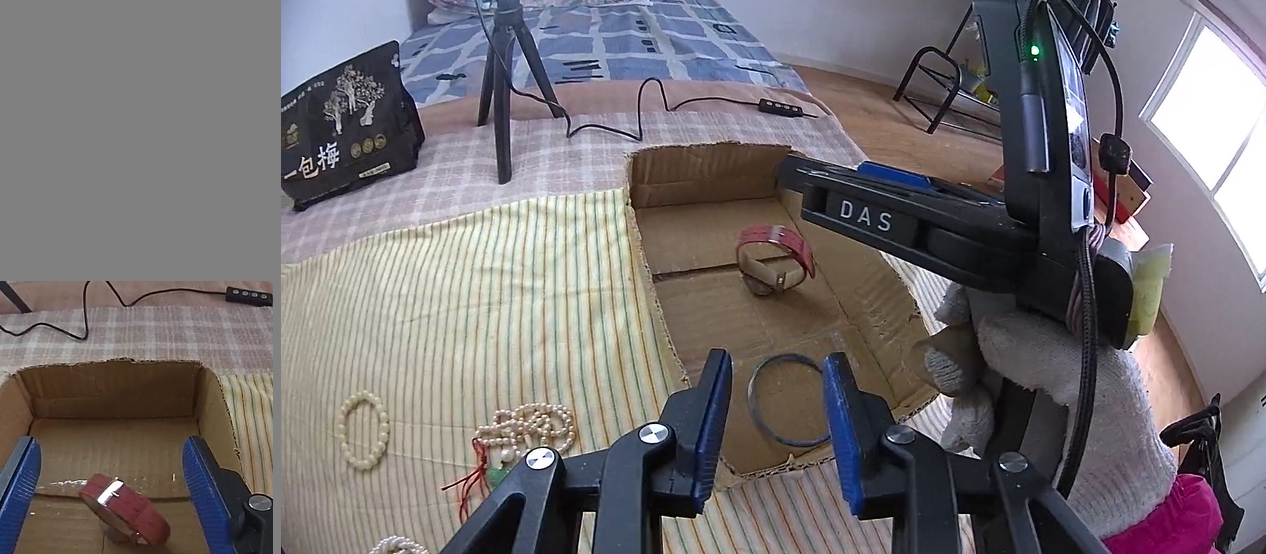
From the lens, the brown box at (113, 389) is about 26.2 cm away.
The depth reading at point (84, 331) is 37.7 cm.
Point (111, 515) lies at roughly 17.8 cm from the camera.
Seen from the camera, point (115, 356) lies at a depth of 34.7 cm.
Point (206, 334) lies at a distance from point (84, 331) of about 15.0 cm.
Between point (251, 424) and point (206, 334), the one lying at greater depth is point (206, 334).
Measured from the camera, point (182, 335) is 36.1 cm away.
